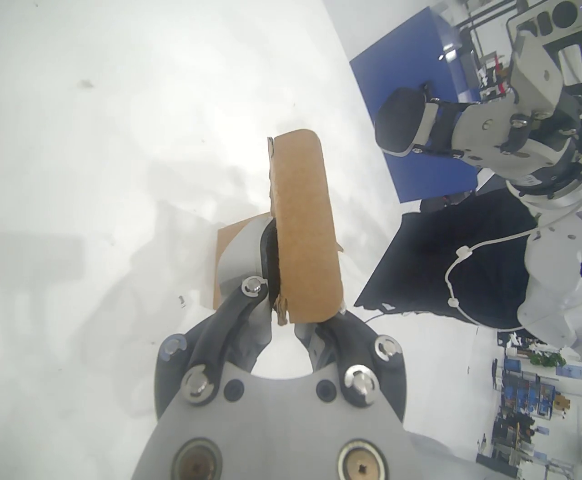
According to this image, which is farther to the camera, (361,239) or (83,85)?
(361,239)

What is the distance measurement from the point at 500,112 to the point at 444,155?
5.0 centimetres

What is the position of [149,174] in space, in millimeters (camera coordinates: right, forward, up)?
(-125, 199, 61)

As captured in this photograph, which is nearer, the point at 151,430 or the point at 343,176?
the point at 151,430

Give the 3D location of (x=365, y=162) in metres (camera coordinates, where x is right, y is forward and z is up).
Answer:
(0.174, 0.453, 0.163)

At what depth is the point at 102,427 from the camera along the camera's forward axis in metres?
0.159

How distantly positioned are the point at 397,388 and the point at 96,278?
0.213m

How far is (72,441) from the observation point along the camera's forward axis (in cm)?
14.5

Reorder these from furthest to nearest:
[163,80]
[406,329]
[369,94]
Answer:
[406,329]
[369,94]
[163,80]

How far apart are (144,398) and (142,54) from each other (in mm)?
323

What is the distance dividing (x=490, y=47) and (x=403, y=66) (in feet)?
20.086

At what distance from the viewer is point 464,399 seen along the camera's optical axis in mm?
3102

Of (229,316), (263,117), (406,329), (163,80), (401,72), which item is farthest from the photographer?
(406,329)

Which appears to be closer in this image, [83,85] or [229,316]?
[229,316]

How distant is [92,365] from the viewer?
161 millimetres

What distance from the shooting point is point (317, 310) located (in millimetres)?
85

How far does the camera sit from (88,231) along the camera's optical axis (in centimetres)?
16.8

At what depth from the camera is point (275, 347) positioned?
10.77 inches

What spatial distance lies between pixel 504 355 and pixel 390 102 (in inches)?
276.94

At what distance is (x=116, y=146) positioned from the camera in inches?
7.24

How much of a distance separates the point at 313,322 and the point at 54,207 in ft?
0.680

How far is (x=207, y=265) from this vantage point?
22.6 cm

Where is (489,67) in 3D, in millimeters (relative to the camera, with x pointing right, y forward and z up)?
(4081, 3820, 3407)
